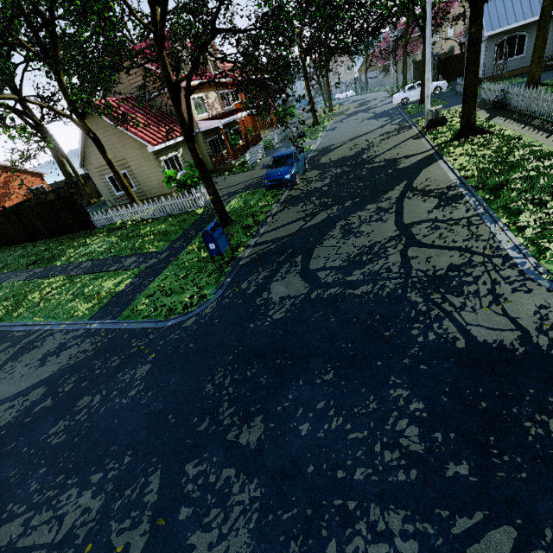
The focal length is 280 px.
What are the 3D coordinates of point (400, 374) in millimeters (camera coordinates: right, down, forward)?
(1888, 1494, 4211)

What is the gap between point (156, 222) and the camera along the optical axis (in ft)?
47.5

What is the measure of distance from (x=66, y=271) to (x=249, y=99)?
35.5 ft

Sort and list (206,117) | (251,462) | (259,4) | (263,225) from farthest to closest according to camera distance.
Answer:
(206,117)
(263,225)
(259,4)
(251,462)

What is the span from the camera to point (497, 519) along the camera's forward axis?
8.87 ft

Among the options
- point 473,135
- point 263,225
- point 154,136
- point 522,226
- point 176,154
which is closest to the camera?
point 522,226

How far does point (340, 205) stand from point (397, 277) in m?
5.12

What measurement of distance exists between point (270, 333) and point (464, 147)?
12044 mm

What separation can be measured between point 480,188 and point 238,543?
1025 cm

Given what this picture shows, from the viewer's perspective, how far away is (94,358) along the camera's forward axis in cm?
671

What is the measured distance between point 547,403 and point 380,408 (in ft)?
6.38

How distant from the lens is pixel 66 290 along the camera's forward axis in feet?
34.8

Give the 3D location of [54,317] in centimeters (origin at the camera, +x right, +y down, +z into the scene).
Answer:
(-734, 136, 916)

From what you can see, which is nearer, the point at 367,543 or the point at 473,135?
the point at 367,543

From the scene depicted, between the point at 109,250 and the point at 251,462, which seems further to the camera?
the point at 109,250

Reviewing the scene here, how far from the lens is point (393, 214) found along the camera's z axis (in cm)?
859

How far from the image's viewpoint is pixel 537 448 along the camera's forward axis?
3059 millimetres

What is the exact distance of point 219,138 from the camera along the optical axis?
23703 mm

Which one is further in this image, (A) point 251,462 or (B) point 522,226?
(B) point 522,226

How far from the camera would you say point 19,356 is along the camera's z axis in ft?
25.5

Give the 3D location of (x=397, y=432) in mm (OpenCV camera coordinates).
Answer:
(1558, 2016, 3574)

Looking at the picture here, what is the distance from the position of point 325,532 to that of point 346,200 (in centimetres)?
973

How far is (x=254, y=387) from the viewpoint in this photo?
4.74 metres
